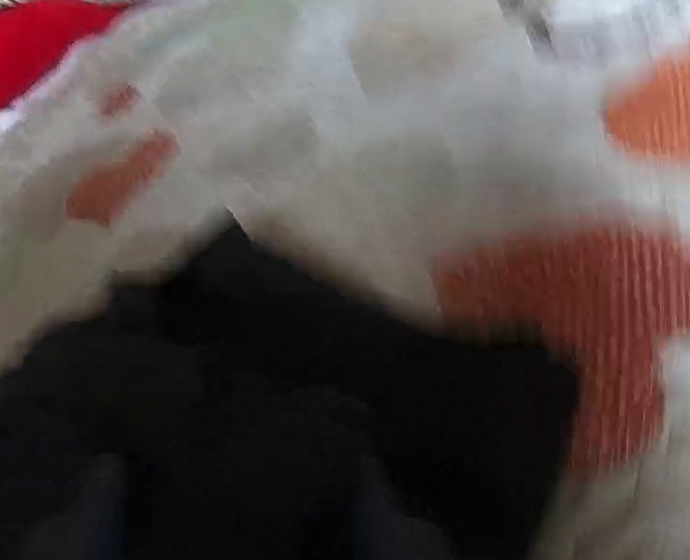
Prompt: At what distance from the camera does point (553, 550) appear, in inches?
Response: 5.0 inches.

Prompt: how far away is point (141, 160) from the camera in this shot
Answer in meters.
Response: 0.358 meters.

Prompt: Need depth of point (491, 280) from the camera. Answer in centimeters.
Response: 18.5 centimeters.

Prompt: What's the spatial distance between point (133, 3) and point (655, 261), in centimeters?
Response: 72.9 centimeters.

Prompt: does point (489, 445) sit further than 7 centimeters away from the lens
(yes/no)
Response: Yes.

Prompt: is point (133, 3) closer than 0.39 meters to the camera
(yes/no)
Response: No.

